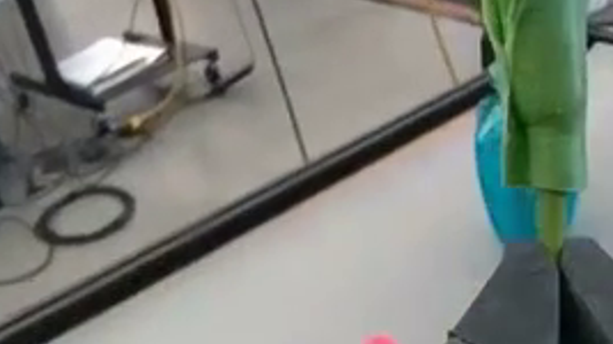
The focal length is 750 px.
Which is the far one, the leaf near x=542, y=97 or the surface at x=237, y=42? The surface at x=237, y=42 is the farther one.
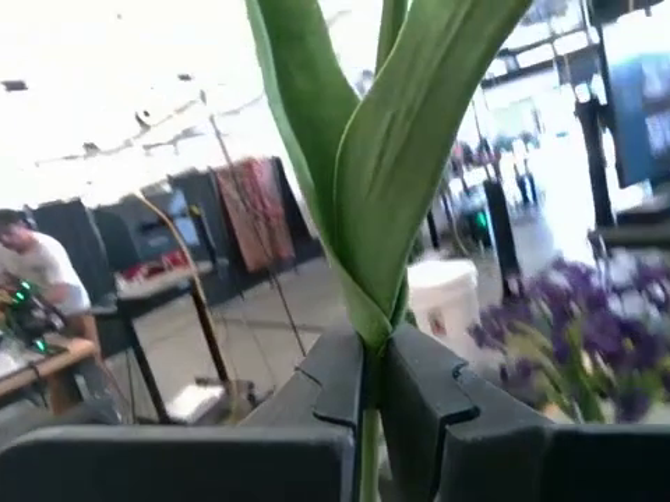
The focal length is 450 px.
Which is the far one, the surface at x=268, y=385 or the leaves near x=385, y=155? The surface at x=268, y=385 is the farther one.
